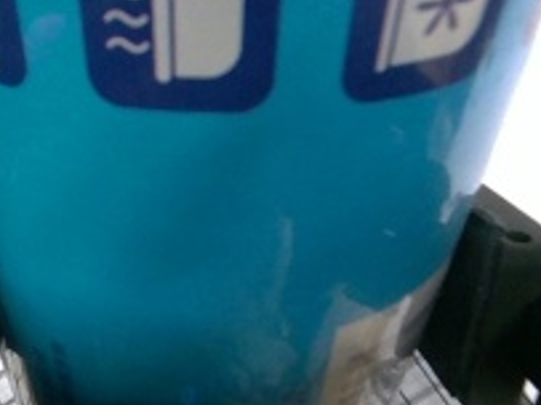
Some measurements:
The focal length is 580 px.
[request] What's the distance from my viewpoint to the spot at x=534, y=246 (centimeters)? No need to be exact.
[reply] 8 cm
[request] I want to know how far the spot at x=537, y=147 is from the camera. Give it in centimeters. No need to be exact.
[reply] 25 cm
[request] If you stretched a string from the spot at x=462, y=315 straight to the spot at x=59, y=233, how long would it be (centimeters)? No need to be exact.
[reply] 6 cm
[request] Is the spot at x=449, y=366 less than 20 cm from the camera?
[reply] Yes
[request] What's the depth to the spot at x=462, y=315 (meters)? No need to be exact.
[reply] 0.09 m
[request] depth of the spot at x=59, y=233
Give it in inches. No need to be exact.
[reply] 2 in
